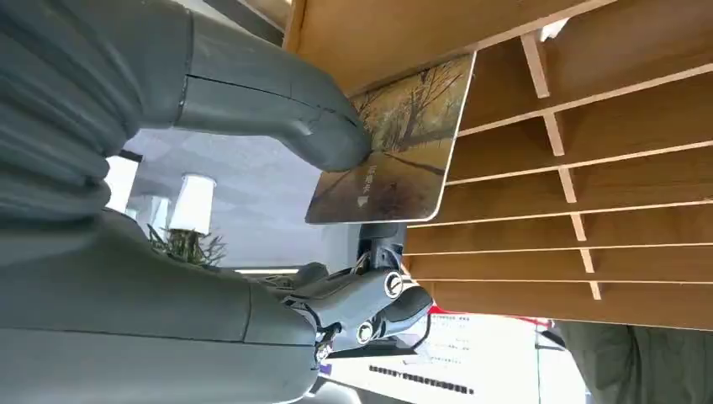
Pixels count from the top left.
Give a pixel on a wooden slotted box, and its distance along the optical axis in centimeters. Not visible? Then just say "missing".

x=538, y=211, 15.7 centimeters

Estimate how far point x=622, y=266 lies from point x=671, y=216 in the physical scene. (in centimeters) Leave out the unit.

3.4

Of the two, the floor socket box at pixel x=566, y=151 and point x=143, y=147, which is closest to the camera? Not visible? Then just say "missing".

missing

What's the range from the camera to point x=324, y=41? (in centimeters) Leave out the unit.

17.1

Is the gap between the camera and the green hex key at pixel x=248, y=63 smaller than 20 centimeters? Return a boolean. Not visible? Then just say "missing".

missing

